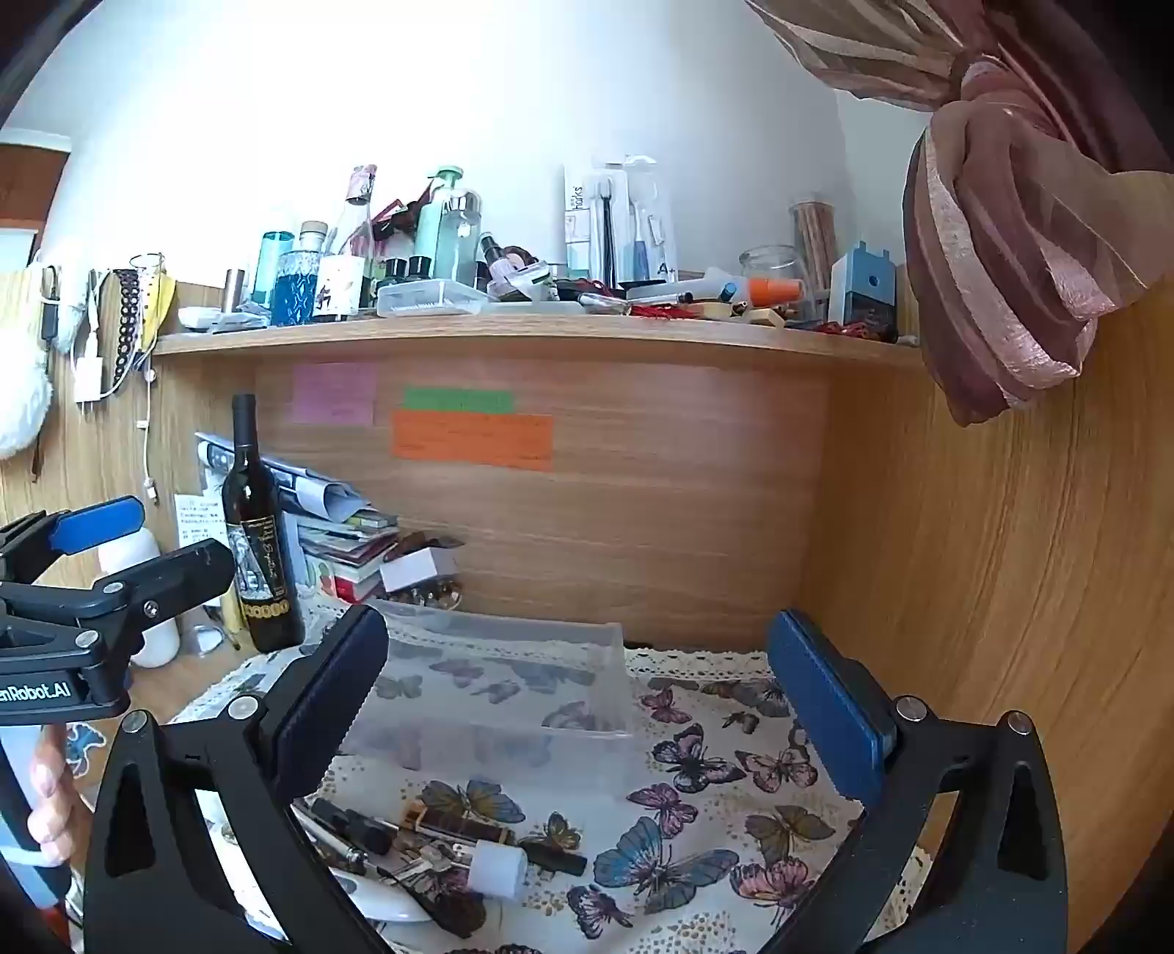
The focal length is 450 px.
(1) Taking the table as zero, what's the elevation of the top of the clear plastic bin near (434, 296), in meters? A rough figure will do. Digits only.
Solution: 0.36
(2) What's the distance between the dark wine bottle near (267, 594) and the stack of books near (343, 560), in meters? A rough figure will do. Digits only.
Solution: 0.10
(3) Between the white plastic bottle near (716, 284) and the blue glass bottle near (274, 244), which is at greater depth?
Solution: blue glass bottle
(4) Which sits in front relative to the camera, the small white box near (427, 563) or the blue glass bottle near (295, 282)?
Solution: blue glass bottle
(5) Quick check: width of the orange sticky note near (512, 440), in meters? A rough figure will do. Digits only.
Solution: 0.06
